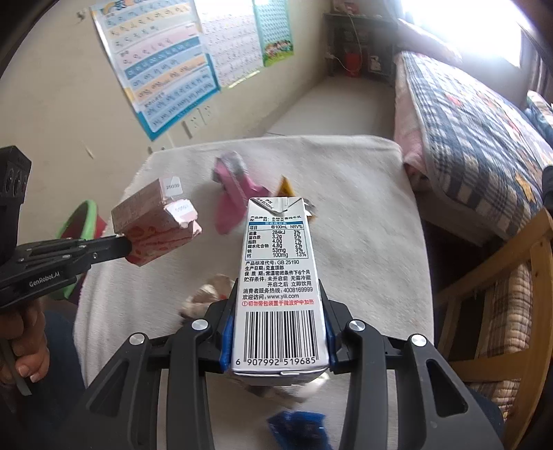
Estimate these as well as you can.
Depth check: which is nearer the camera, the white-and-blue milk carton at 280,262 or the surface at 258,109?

The white-and-blue milk carton at 280,262.

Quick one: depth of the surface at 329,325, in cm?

8.0 cm.

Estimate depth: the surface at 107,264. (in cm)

27.4 cm.

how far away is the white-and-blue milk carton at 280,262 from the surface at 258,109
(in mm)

1181 mm.

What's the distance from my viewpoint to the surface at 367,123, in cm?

113.8 cm.

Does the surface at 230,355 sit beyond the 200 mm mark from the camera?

No.

